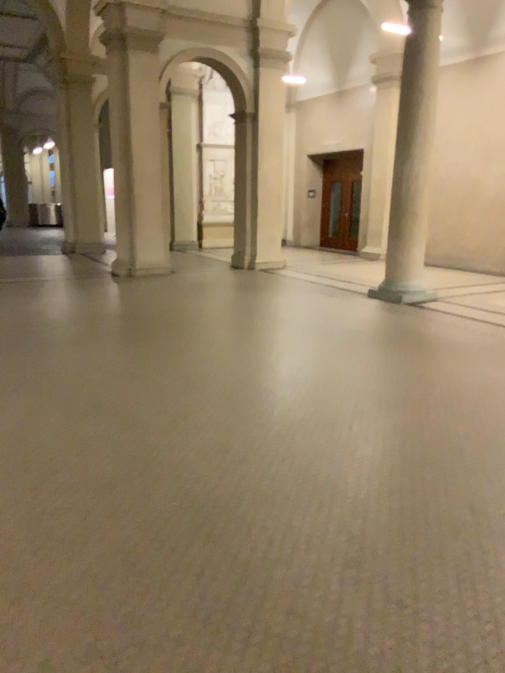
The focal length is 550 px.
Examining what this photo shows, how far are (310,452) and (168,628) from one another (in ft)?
5.03

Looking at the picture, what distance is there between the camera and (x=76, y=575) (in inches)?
86.3

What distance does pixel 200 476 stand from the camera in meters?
3.01

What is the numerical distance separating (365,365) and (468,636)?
3142 millimetres

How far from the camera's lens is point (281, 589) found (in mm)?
2148

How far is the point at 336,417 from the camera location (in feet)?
12.5

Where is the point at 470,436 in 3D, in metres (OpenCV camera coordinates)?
(1.41, 0.69, 3.55)

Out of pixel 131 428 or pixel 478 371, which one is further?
pixel 478 371

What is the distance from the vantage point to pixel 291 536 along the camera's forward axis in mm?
2482

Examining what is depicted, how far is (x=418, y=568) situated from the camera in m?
2.29

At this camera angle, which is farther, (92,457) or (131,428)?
(131,428)

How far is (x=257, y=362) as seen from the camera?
4980mm

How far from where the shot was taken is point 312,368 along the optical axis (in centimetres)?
487

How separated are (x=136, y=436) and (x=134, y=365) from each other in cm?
147

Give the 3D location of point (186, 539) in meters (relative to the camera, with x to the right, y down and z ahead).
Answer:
(-0.29, 0.93, 2.45)

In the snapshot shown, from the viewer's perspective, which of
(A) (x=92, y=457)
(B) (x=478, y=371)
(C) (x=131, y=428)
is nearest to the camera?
(A) (x=92, y=457)

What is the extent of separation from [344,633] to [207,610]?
50 centimetres

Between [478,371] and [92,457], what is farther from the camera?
[478,371]

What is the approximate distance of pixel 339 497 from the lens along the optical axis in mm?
2818

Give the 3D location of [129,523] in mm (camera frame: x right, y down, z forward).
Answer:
(-570, 903, 2568)

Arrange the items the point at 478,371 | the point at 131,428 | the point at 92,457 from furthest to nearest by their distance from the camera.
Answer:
the point at 478,371 → the point at 131,428 → the point at 92,457

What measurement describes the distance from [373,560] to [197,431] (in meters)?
1.54

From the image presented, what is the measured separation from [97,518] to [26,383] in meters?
2.14
